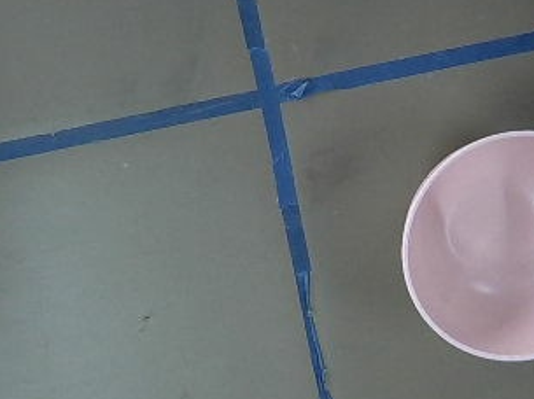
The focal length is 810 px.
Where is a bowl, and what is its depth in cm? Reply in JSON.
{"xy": [519, 252], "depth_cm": 46.0}
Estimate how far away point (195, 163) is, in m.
0.446
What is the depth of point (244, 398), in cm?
47.4
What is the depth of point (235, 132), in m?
0.444
